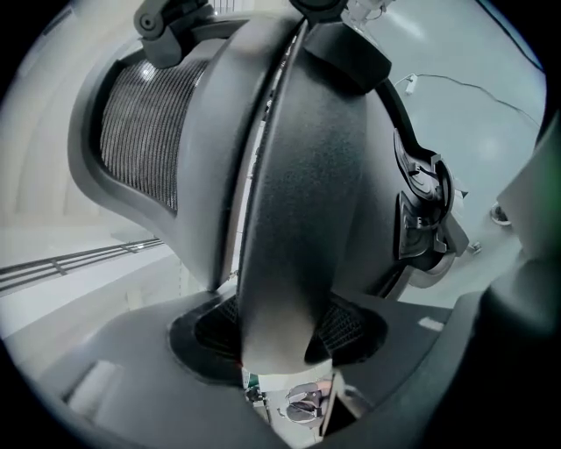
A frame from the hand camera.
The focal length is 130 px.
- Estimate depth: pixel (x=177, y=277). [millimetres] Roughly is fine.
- Roughly 2507 mm.
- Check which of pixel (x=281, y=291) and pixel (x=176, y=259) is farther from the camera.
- Pixel (x=176, y=259).
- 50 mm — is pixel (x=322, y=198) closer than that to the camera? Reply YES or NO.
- NO.
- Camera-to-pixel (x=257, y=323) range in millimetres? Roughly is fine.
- Roughly 81 mm.
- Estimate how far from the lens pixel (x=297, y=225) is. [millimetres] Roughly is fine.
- Roughly 74 mm.
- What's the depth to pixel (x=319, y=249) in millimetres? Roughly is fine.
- Roughly 76 mm.
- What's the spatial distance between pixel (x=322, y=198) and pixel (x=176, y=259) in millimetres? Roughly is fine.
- Roughly 2887 mm.
